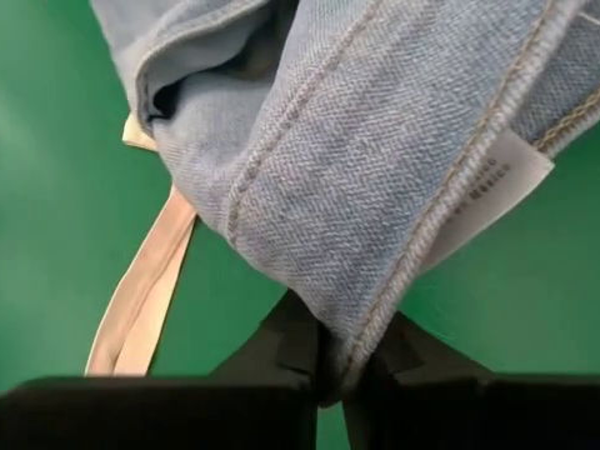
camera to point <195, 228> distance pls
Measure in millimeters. 328 millimeters
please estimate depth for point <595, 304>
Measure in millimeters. 257 millimeters
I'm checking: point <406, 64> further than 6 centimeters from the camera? yes
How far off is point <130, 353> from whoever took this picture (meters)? 0.31 meters
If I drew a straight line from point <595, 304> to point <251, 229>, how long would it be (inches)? 10 inches
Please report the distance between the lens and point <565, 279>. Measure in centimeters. 26 centimeters
